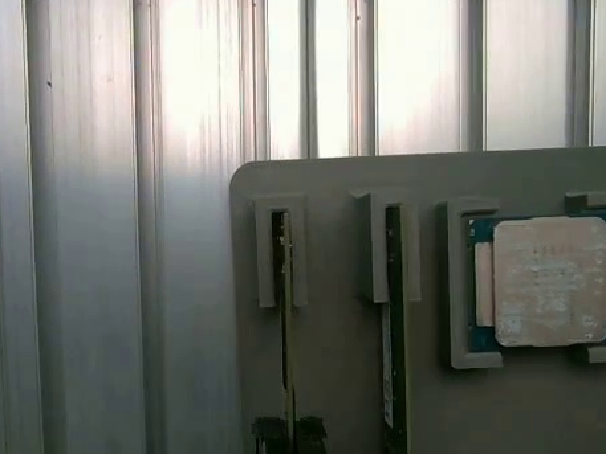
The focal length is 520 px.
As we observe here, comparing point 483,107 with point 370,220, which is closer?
point 370,220

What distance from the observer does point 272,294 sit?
0.165 metres

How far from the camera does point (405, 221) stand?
166 mm

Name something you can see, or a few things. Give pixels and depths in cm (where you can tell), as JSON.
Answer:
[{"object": "ram", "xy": [285, 328]}, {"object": "grey holder", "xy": [338, 356], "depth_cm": 18.4}, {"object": "square processor chip", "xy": [549, 282], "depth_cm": 17.8}]

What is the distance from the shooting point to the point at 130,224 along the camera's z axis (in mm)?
191

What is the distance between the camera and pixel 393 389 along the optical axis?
0.171 meters

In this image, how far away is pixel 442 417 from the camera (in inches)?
7.33

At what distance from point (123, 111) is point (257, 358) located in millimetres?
103

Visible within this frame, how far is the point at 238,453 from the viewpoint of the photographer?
18.9 cm

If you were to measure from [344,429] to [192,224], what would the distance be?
0.092 metres

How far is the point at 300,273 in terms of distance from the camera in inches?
6.52

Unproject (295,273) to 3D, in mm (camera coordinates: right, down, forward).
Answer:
(-3, 15, 165)

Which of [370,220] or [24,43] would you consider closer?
[370,220]

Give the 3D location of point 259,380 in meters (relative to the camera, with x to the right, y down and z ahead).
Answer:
(-0.016, 0.055, 0.184)

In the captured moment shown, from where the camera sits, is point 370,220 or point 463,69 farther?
point 463,69

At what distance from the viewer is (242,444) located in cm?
18.7

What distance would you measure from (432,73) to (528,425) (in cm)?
13.2

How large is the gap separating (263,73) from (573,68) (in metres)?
0.114
